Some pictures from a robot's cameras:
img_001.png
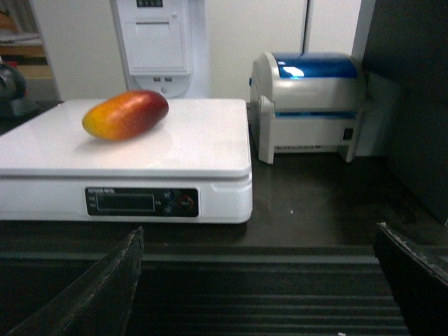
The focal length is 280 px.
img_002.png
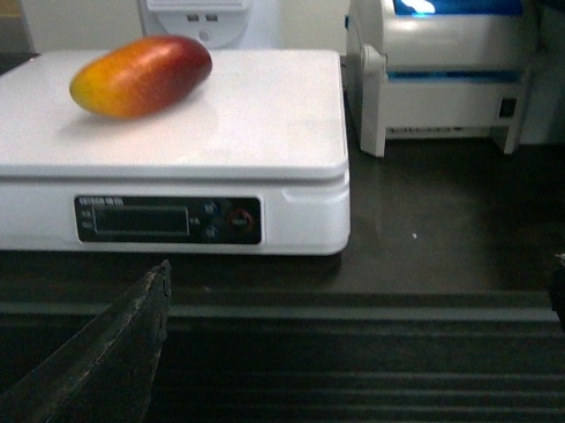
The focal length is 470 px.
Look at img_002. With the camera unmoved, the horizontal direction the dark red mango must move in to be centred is right.
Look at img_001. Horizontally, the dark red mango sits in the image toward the left.
